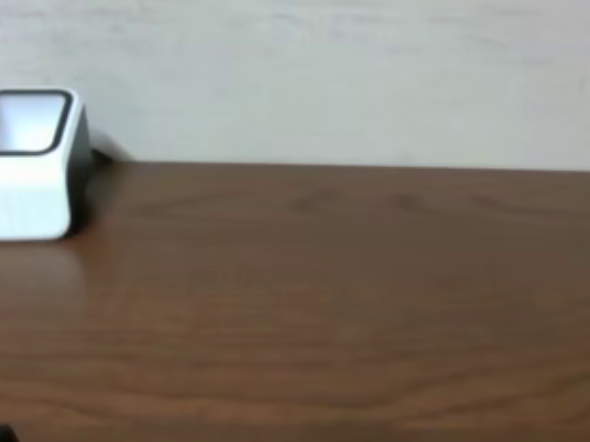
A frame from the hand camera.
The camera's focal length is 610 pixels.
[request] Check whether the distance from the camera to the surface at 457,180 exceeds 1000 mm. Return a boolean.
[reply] False
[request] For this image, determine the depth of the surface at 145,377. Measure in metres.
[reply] Approx. 0.347 m.
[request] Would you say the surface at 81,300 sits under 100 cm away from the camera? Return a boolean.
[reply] True
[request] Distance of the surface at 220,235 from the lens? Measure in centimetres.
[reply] Approx. 49.5 cm.
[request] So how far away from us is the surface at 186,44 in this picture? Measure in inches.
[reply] Approx. 22.7 in.
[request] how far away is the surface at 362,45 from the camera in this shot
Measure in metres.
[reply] Approx. 0.575 m.
